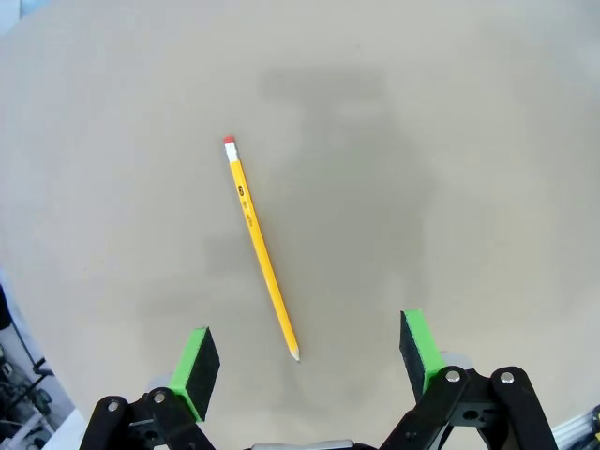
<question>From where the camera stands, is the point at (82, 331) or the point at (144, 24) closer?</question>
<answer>the point at (144, 24)</answer>
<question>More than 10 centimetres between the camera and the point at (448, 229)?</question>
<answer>yes</answer>
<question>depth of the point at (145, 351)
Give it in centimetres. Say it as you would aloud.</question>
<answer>twenty-eight centimetres</answer>
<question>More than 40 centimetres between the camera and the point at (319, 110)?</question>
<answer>no</answer>
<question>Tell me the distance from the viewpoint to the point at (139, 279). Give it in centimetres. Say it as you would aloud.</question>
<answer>twenty-six centimetres</answer>
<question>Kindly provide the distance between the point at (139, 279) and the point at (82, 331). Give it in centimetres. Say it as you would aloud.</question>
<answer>eleven centimetres</answer>
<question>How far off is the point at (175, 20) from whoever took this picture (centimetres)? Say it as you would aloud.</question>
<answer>twenty-one centimetres</answer>
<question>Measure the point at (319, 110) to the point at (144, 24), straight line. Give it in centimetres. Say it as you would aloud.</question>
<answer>fifteen centimetres</answer>
